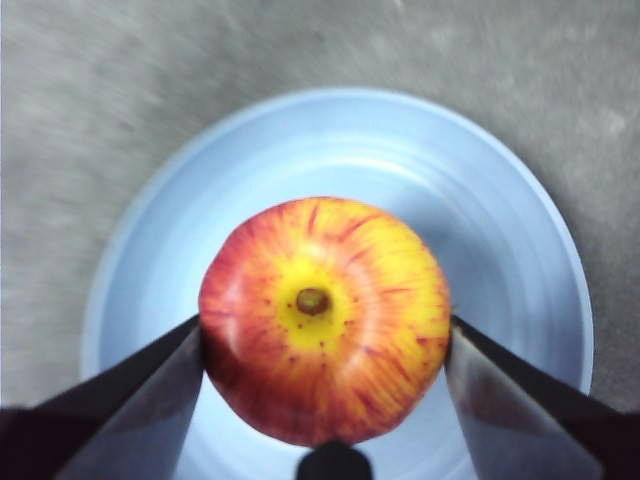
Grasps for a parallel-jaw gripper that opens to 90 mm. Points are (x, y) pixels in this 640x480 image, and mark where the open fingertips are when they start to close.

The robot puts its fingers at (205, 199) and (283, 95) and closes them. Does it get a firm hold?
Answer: No

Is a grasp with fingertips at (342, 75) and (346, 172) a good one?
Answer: Yes

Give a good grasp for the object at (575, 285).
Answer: [[312, 88], [325, 164]]

